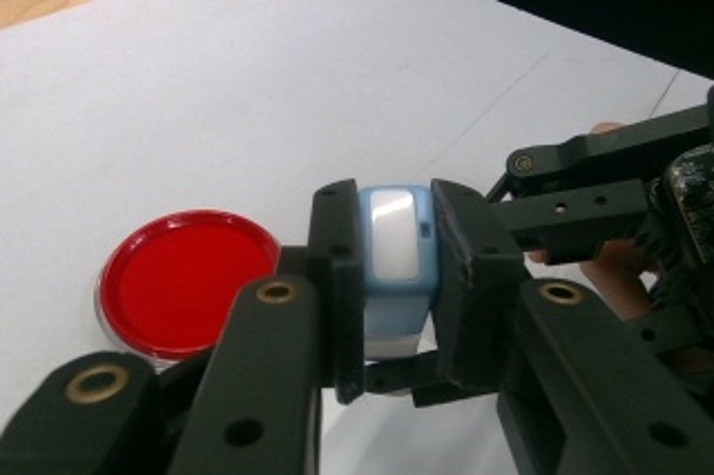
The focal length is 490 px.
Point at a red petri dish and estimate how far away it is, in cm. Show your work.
Pixel: (179, 268)
Edge pixels: (125, 345), (231, 215)
Size in the image = √((231 - 125)² + (345 - 215)²) = 168 px
True size ≈ 7.4 cm
Depth = focal length · true size / size in the image = 490 · 7.4 / 168 = 21.6 cm
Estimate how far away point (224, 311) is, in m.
0.20
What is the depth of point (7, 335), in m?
0.19
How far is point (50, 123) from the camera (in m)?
0.27
